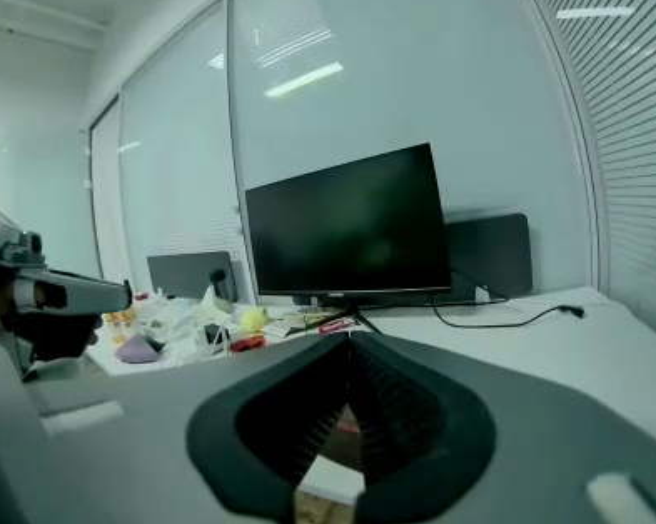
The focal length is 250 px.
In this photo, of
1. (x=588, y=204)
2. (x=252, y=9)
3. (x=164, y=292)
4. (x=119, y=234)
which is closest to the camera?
(x=588, y=204)

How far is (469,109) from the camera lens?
1.894 ft

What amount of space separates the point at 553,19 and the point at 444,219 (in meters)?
0.74

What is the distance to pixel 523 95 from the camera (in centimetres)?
49.5

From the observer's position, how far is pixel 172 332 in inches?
31.23

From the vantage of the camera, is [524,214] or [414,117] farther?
[414,117]

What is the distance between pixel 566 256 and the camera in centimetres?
55.3

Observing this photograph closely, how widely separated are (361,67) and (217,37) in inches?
33.37

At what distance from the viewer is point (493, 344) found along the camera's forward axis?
47.9 cm

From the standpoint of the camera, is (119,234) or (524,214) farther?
(119,234)

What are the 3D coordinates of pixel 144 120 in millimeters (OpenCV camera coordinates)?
(-1221, -847, 1301)

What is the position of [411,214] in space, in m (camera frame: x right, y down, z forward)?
(0.198, -0.110, 0.569)

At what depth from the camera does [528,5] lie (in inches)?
15.00

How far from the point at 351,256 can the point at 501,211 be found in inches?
17.92

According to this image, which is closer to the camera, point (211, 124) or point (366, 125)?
point (366, 125)

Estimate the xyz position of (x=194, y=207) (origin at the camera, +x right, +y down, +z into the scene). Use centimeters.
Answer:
(-66.8, -24.9, 117.6)

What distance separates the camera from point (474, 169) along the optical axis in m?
0.62

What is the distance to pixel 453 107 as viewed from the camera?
1.961 ft

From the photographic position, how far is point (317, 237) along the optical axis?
0.72 meters

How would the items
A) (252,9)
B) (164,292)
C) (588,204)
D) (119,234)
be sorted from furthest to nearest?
(119,234)
(164,292)
(252,9)
(588,204)

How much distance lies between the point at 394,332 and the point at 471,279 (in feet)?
0.88

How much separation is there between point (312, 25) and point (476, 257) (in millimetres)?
1017

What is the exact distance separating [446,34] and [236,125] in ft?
2.93
